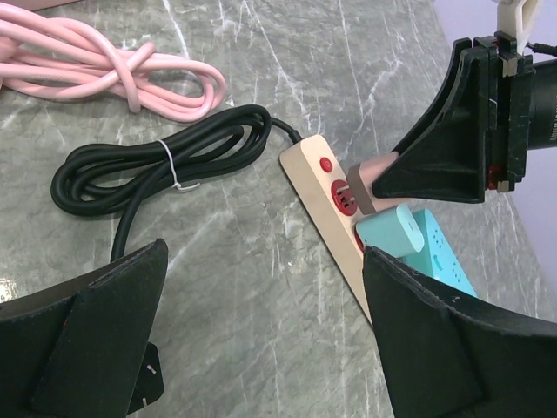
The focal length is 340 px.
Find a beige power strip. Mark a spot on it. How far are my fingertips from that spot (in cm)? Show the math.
Where the fingertips would meet: at (263, 251), depth ~ 14.9 cm
Beige power strip: at (316, 174), depth ~ 30.9 cm
Ahead = object depth - fingertip depth = 30.9 - 14.9 = 16.0 cm
Right of the fingertips ~ 4.1 cm
Down from the fingertips ~ -5.1 cm
Total distance = sqrt(ahead**2 + right**2 + down**2) = sqrt(16.0**2 + 4.1**2 + (-5.1)**2) = 17.3 cm
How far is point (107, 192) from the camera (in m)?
0.219
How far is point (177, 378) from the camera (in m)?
0.223
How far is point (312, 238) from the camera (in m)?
0.328
